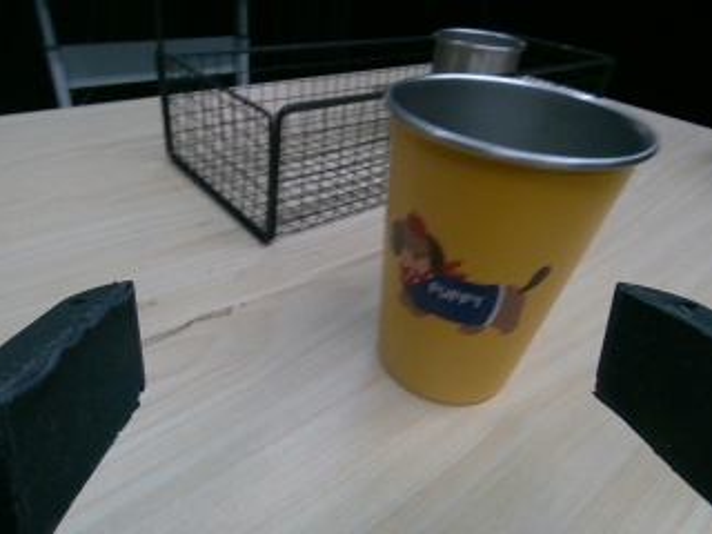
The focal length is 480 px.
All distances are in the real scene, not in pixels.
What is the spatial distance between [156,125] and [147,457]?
0.335 metres

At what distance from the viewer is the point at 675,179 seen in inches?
17.03

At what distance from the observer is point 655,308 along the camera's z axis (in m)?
0.084

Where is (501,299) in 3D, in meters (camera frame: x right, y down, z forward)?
(0.047, 0.010, 0.159)

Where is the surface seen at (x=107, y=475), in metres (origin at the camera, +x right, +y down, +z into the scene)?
(-0.085, 0.072, 0.160)

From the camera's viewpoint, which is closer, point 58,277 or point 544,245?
point 544,245

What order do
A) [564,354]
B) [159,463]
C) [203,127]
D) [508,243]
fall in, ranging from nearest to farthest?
[508,243] → [159,463] → [564,354] → [203,127]

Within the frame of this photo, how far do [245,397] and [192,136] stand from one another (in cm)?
28.6

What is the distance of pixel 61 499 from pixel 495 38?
0.473 metres

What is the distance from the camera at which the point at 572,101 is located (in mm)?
187

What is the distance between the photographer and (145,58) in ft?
6.234

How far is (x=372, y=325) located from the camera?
0.779ft

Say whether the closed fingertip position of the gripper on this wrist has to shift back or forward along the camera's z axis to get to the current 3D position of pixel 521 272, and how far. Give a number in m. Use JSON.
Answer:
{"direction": "forward", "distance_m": 0.039}

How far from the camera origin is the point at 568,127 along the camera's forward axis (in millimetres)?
189

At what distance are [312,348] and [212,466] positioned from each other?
0.070m

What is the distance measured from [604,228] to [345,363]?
231 mm

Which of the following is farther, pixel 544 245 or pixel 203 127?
pixel 203 127

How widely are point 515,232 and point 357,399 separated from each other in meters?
0.097

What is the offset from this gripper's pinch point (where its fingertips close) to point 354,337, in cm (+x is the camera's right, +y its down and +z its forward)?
(-0.4, 2.6, 11.5)

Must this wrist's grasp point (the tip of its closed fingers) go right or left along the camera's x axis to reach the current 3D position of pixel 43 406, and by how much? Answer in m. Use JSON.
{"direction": "left", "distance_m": 0.043}

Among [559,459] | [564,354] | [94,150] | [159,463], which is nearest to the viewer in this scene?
[159,463]

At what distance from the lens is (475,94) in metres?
0.196

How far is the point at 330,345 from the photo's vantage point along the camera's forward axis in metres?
0.223

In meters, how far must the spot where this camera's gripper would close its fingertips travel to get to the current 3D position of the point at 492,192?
0.051

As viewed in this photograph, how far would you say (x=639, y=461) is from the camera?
190 millimetres

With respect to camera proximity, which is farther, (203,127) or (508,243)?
(203,127)

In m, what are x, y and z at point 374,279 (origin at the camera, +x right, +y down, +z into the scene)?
(0.010, 0.007, 0.269)
